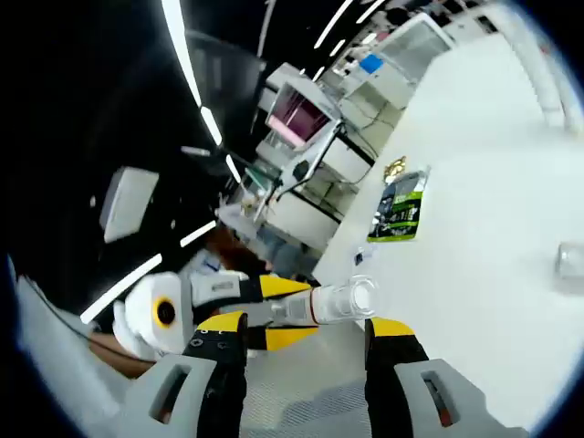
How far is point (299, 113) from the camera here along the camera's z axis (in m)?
0.635

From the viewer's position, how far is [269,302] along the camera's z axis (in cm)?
16.9

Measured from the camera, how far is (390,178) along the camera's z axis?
1.246 feet

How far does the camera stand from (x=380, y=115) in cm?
292.1

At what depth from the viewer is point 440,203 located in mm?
228

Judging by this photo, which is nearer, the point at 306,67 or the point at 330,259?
the point at 330,259

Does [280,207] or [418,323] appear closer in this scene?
[418,323]

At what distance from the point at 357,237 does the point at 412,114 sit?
422mm

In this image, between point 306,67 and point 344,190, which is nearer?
point 344,190

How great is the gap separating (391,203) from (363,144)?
9.734 ft

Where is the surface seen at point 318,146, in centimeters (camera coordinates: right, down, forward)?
(4.8, -29.3, 64.0)

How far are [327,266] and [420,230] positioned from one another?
0.234 meters

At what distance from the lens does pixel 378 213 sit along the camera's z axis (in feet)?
1.169

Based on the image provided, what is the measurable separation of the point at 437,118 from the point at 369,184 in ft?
0.836

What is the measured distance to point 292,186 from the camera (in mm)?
688

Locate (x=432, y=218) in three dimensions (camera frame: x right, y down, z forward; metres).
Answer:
(0.182, -0.015, 0.232)

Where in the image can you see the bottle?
(342, 299)

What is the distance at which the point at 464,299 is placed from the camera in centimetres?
13.5
